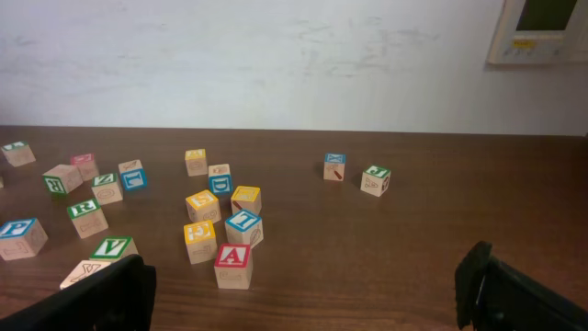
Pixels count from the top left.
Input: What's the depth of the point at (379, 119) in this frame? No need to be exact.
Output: ~62 cm
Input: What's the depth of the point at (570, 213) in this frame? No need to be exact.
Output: ~39 cm
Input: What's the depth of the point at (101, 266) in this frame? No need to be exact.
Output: ~28 cm
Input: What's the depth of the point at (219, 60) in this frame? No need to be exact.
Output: ~57 cm
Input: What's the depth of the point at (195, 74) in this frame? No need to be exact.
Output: ~59 cm
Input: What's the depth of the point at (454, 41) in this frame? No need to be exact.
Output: ~53 cm
